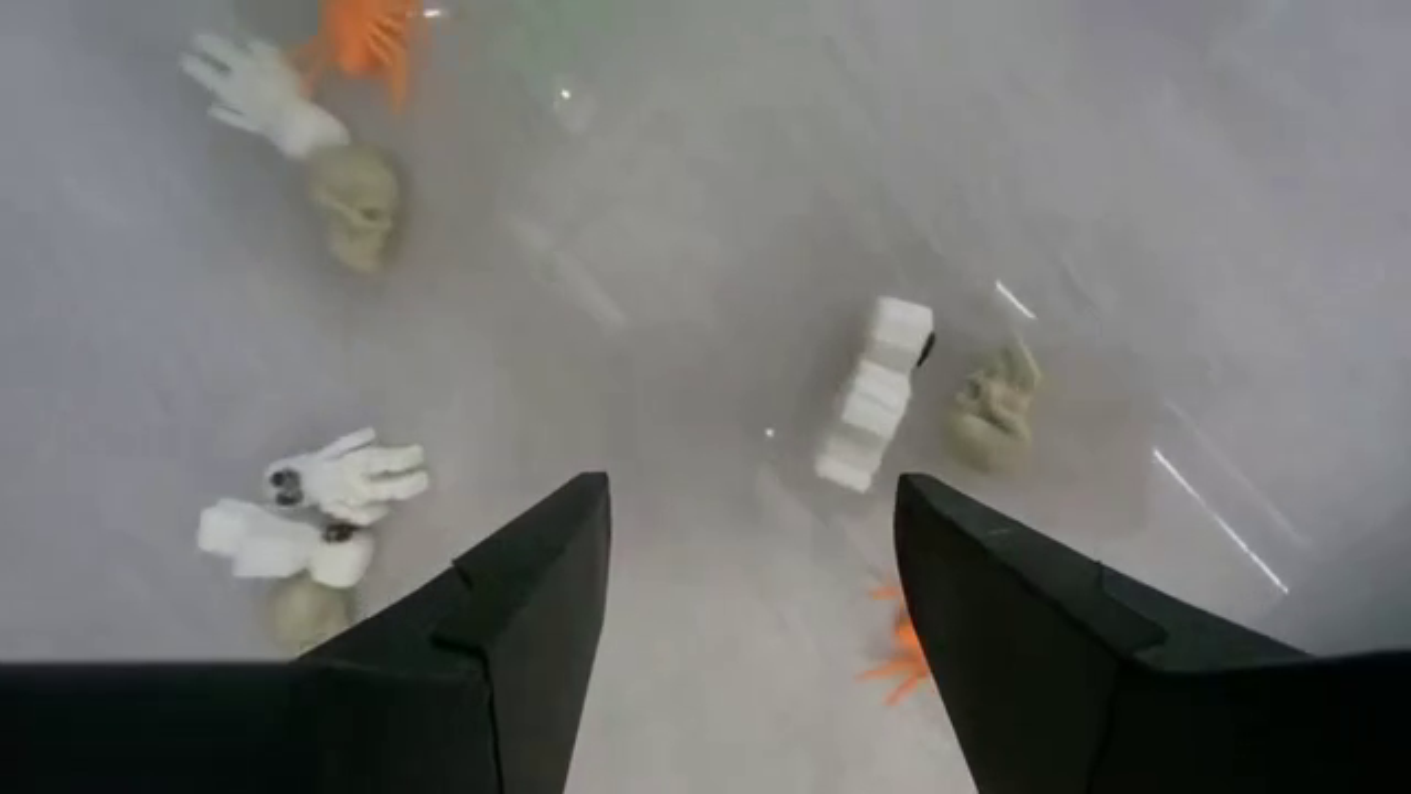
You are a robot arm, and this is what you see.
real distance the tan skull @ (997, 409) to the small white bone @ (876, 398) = 0.022 m
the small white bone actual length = 0.038 m
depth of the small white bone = 0.138 m
